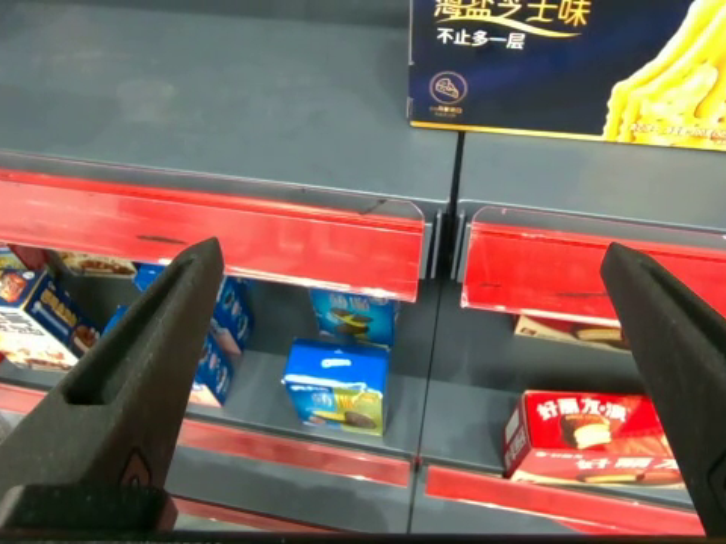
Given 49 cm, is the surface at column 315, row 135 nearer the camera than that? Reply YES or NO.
YES
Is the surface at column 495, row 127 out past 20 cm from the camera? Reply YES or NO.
YES
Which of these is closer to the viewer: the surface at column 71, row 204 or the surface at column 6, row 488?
the surface at column 6, row 488
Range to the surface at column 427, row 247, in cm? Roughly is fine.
about 22 cm
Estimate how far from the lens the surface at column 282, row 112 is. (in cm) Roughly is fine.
about 26 cm
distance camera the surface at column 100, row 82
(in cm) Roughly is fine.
about 29 cm
